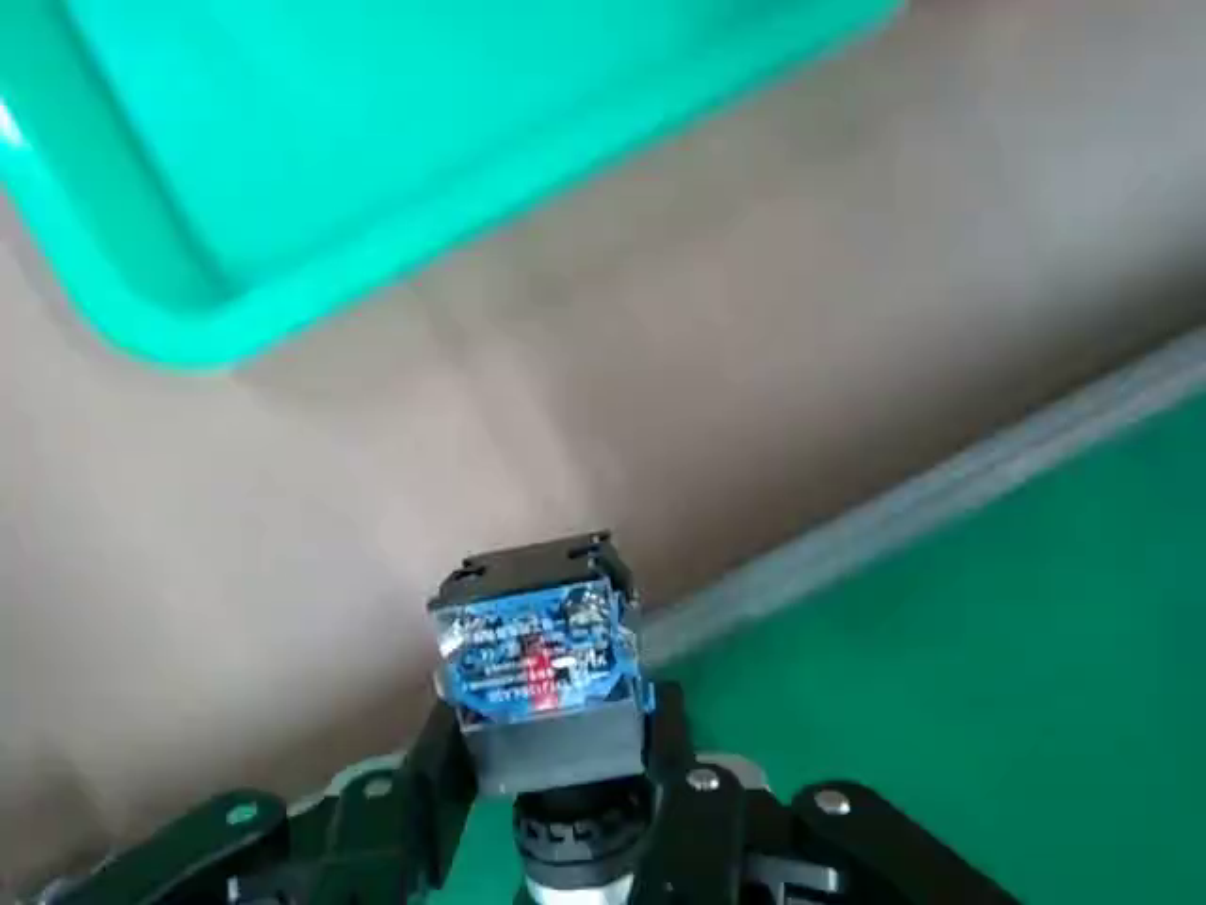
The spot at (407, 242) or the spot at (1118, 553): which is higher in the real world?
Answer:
The spot at (1118, 553).
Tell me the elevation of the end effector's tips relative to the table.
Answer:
Approximately 3.4 inches.
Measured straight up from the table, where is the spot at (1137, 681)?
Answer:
Approximately 2.9 inches.
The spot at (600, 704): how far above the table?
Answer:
Approximately 4.4 inches.
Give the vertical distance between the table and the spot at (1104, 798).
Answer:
Approximately 2.9 inches.
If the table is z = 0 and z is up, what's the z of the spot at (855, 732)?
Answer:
Approximately 2.8 inches.
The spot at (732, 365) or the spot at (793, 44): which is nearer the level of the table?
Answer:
The spot at (732, 365).
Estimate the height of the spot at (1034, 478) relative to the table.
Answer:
Approximately 2.8 inches.
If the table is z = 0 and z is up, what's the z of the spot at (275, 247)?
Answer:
Approximately 0.0 inches.
